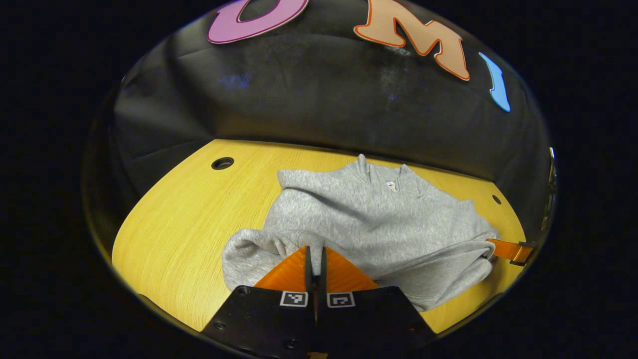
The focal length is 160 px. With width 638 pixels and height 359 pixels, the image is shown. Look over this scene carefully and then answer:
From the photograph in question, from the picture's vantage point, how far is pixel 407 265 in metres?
0.139

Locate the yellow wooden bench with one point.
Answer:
[179, 229]

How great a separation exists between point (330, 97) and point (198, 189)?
0.329 meters

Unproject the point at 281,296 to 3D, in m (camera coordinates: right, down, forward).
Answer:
(-0.019, 0.067, 0.061)

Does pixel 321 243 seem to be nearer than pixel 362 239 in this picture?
Yes

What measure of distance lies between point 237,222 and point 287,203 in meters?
0.078

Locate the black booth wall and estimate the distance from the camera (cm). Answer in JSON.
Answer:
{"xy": [319, 99], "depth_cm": 29.2}

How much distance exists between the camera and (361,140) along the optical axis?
35.1 centimetres

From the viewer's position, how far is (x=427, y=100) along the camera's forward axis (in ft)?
0.837

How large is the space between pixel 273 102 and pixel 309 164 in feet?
0.590

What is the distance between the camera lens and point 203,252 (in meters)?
0.141

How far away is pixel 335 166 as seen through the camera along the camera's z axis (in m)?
0.331

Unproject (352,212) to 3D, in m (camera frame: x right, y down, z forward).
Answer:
(0.042, 0.043, 0.194)

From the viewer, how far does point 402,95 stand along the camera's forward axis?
0.853 ft

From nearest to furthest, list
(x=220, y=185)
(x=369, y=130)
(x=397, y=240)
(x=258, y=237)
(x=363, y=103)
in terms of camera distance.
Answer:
(x=258, y=237)
(x=397, y=240)
(x=220, y=185)
(x=363, y=103)
(x=369, y=130)

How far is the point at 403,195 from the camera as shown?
227 mm

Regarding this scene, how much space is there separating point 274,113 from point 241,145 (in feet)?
0.425

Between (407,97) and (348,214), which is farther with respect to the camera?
(407,97)

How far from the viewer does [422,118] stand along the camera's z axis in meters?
0.289
